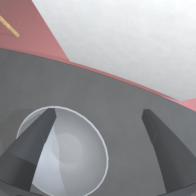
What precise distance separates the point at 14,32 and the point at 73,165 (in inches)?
73.68

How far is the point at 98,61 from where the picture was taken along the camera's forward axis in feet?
3.192

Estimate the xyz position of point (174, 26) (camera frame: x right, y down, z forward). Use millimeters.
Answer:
(301, -280, 338)

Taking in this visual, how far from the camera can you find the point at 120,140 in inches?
9.76

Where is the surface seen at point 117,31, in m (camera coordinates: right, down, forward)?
(0.098, -0.332, 0.521)

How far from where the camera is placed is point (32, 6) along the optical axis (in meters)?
1.457

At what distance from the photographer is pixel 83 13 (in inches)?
18.18

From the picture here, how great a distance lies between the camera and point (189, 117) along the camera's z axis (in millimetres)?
243

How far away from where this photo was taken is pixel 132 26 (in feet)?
1.472

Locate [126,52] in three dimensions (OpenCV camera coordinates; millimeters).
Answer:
(176, -282, 674)

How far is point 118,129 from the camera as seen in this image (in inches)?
9.92

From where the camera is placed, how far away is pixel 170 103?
253mm

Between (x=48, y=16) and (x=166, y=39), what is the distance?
644mm

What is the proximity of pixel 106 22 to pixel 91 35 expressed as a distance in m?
0.171

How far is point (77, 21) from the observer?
53.8 centimetres

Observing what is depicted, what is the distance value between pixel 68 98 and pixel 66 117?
0.053 meters
